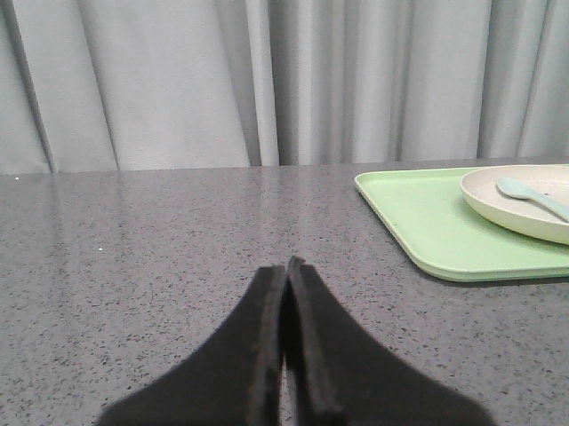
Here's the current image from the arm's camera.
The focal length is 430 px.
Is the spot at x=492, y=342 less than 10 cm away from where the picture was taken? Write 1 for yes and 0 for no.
0
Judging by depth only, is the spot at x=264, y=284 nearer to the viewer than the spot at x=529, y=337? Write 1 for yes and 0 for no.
1
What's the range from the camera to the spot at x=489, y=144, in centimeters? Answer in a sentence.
From where the picture was taken, the spot at x=489, y=144 is about 68 cm away.
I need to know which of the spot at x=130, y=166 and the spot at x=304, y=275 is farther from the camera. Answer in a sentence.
Between the spot at x=130, y=166 and the spot at x=304, y=275, the more distant from the lens is the spot at x=130, y=166.
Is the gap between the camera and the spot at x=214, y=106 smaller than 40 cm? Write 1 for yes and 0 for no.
0
